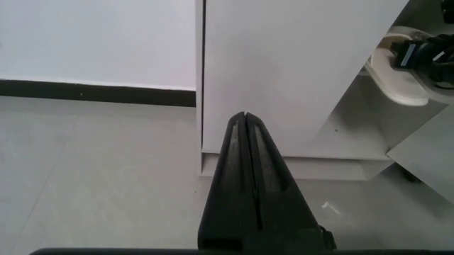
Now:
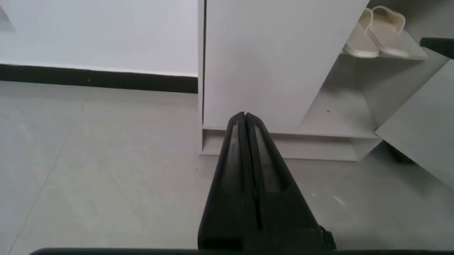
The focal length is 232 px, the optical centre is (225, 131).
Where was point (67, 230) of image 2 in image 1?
out of view
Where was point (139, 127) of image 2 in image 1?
[134, 145]
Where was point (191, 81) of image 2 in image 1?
[189, 94]
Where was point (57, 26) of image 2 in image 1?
[45, 39]
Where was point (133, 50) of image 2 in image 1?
[127, 64]
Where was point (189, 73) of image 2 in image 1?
[187, 87]
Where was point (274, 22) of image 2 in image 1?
[281, 47]
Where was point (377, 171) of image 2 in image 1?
[387, 193]
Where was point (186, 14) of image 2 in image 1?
[184, 27]
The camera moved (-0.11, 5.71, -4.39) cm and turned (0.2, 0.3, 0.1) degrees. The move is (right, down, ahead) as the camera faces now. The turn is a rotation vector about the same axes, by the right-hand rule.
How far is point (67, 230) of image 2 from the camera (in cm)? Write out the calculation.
In image 1: out of view, so can't triangulate
Depth by eye ≈ 53.8 cm
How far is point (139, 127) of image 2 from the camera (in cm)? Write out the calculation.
In image 1: (134, 145)
Lens distortion: small
With the camera's turn undone = (134, 145) rotated by (-0.2, -0.3, -0.1) degrees = (133, 146)
Shift in y = 146 - 127 = 19 px
Pixels from centre = 146 - 131 = 15 px
Depth = (focal length × move down - pixels from centre × move ahead) / shift = (232 × 5.71 - 15 × (-4.39)) / 19 = (1324.72 - (-65.85)) / 19 = 1390.57 / 19 = 73.2 cm
